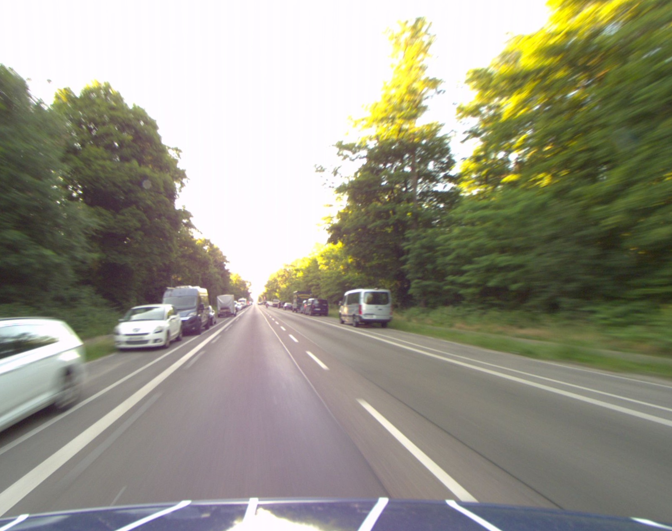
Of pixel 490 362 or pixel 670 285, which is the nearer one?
pixel 490 362

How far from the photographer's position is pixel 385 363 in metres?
10.6

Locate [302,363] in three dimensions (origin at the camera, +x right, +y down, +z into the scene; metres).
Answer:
(-0.93, 2.59, 9.99)

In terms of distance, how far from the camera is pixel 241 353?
11.8m

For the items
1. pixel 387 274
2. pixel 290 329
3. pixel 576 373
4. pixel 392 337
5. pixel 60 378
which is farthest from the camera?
pixel 387 274

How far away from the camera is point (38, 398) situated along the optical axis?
4141mm

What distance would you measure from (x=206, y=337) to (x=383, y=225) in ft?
65.9

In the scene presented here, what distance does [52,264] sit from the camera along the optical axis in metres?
15.6

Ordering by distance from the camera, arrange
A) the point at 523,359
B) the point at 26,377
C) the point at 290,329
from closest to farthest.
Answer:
the point at 26,377
the point at 523,359
the point at 290,329

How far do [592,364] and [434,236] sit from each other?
19194mm

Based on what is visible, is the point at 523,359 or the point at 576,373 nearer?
the point at 576,373

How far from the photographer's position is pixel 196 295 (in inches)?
743

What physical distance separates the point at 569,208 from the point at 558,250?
10.1ft

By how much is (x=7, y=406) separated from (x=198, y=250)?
39.8m

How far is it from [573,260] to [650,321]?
3.02m

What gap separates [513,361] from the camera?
40.8 feet

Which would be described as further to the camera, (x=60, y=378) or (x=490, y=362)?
(x=490, y=362)

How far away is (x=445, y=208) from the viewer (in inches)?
1380

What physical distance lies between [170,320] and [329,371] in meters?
7.37

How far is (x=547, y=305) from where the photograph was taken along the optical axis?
2105cm

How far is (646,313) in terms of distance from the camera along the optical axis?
51.8 feet

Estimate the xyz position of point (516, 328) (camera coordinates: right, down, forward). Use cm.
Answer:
(832, 314, 2057)

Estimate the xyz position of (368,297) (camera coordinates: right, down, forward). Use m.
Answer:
(1.95, 2.27, 27.71)
